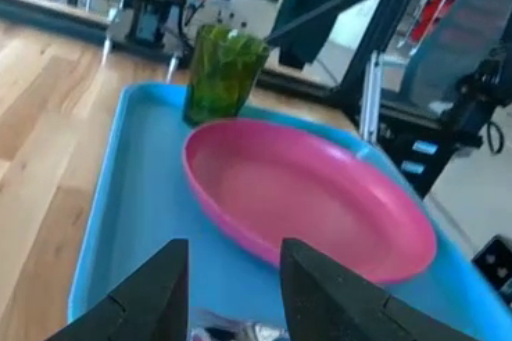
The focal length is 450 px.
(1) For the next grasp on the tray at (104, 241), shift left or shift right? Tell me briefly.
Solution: From what I can see, left.
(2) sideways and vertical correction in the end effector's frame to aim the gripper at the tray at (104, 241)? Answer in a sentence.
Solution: You'd move 79 mm to the left and 96 mm down.
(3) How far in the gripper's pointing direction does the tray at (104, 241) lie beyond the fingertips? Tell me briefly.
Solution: About 194 mm along the axis.
